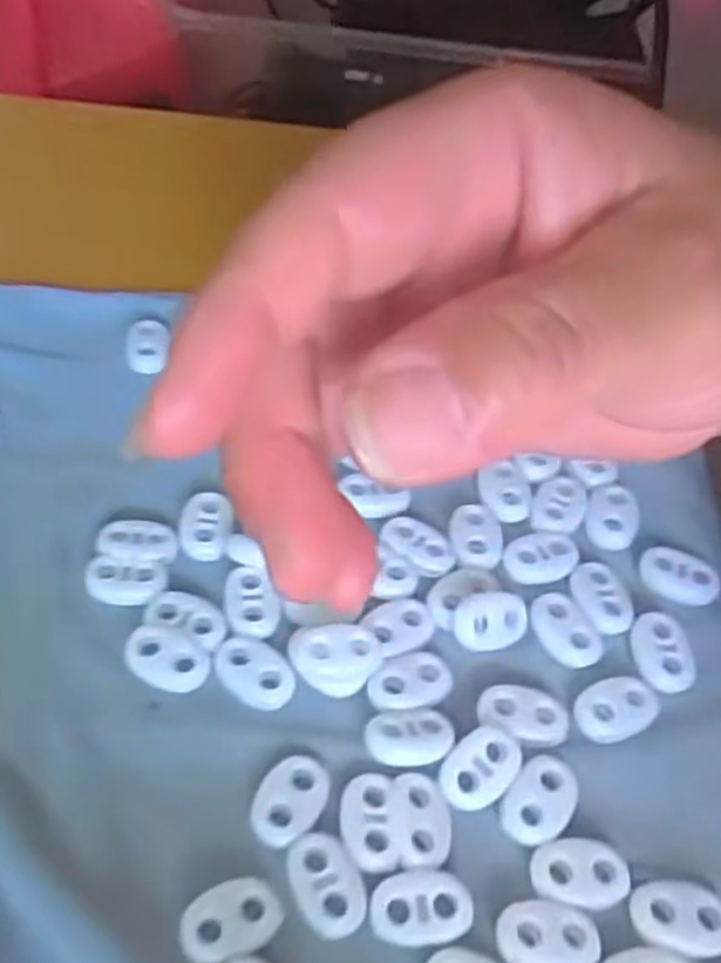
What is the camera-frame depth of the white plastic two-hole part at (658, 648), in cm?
22.8
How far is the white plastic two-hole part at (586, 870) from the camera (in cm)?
19.3
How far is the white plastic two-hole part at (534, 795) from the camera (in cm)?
20.2
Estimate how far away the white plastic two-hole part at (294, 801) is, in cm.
20.0
